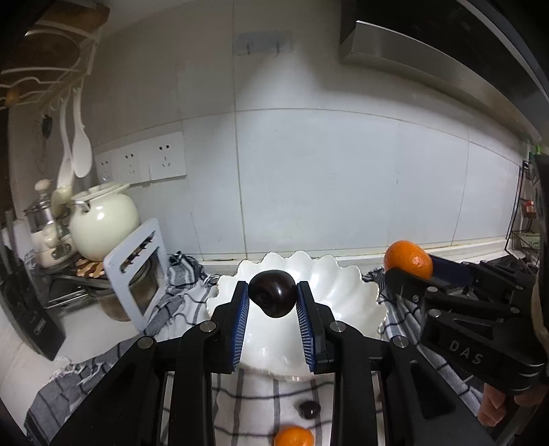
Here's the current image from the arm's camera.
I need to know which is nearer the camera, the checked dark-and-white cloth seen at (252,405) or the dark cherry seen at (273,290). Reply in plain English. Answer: Of the checked dark-and-white cloth seen at (252,405) and the dark cherry seen at (273,290), the one in front from the camera's view is the dark cherry.
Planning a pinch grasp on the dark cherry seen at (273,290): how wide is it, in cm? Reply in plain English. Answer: From the image, the width of the dark cherry seen at (273,290) is estimated at 2.8 cm.
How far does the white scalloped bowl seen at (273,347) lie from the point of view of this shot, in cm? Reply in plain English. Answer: The depth of the white scalloped bowl seen at (273,347) is 29.8 cm.
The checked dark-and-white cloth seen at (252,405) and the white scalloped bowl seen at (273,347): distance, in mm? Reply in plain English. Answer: The segment joining the checked dark-and-white cloth seen at (252,405) and the white scalloped bowl seen at (273,347) has a length of 103 mm.
